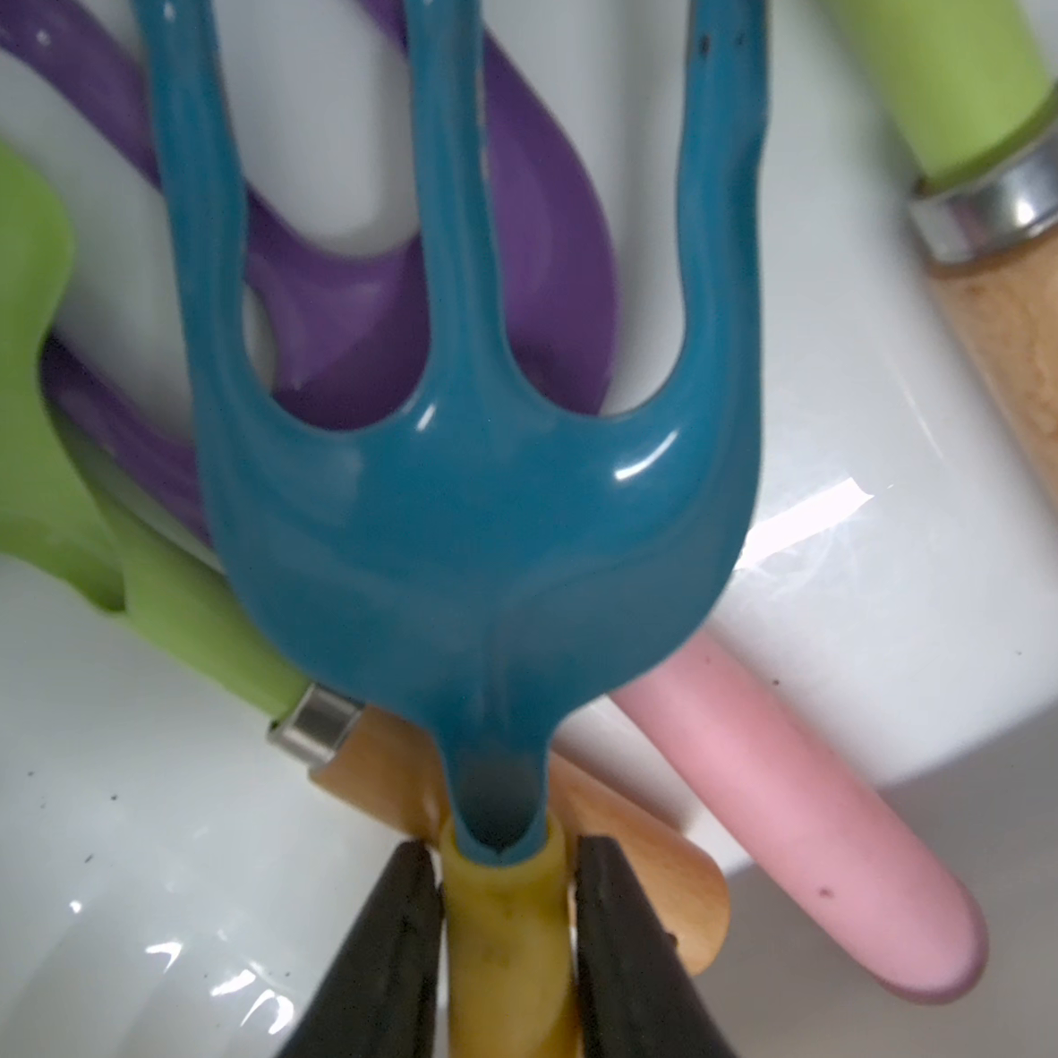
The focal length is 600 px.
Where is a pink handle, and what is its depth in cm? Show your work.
Pixel: (817, 828)
Edges: (763, 869), (856, 776)
Span in pixels = sqrt((856 - 763)**2 + (869 - 776)**2) = 132 px
Actual span ~ 2.1 cm
Depth = focal length * actual span / span in pixels = 600 * 2.1 / 132 = 9.5 cm
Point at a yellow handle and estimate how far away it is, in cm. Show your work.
Pixel: (507, 906)
Edges: (447, 947), (570, 942)
Span in pixels = sqrt((570 - 447)**2 + (947 - 942)**2) = 123 px
Actual span ~ 1.6 cm
Depth = focal length * actual span / span in pixels = 600 * 1.6 / 123 = 7.8 cm
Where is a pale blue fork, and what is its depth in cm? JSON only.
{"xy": [477, 556], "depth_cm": 7.3}
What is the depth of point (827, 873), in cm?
9.9
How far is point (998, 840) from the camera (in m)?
0.126
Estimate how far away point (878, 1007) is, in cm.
12.8
